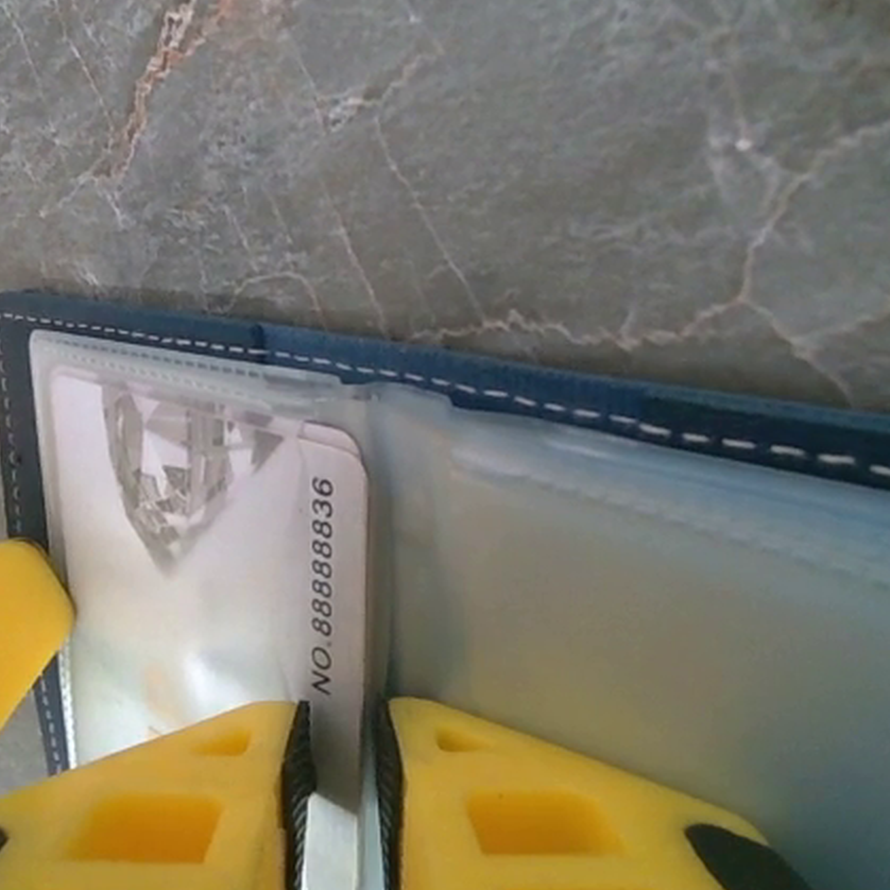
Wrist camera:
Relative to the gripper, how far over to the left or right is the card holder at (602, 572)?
Looks like 0.9 in to the right.
